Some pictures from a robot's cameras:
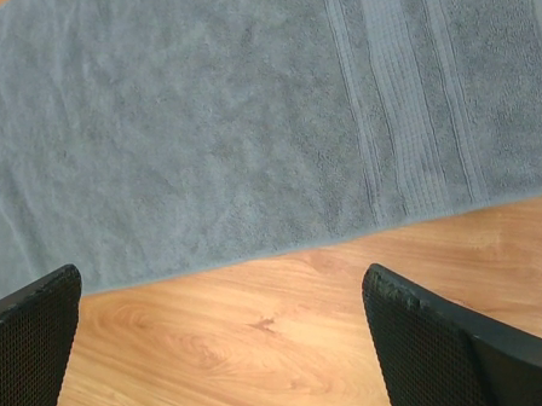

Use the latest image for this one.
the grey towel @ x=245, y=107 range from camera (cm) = 38.6
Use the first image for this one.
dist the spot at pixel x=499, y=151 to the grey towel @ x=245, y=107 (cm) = 18.7
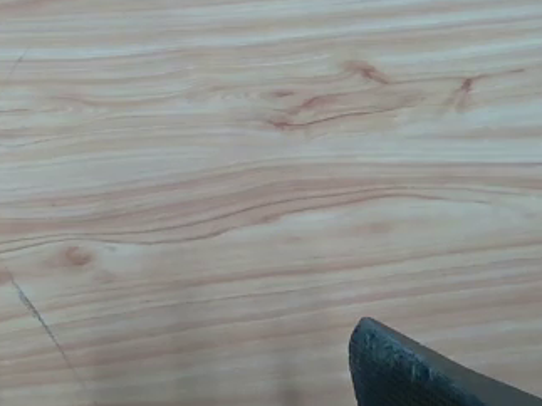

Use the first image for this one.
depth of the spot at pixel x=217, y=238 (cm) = 40.2
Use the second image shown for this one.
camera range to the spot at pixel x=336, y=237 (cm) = 23.9
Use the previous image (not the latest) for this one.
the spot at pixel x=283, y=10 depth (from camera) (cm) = 36.7
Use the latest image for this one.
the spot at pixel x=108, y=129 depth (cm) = 25.3
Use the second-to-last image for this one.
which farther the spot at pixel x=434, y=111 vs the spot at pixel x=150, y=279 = spot at pixel x=150, y=279
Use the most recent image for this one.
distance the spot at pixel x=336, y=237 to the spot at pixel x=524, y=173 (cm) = 7.7
